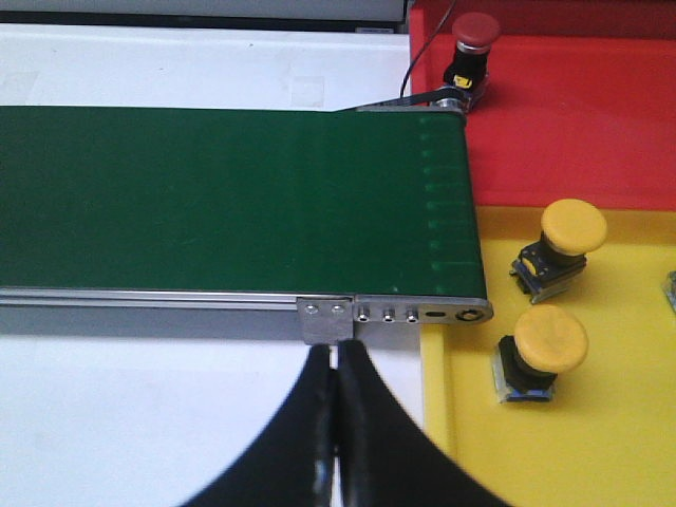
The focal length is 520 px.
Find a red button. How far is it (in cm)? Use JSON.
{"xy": [475, 29], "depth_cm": 41.5}
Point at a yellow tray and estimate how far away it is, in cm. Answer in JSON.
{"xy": [597, 446], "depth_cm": 31.8}
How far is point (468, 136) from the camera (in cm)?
45.5
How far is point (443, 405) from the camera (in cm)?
30.8
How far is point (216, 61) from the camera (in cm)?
51.9
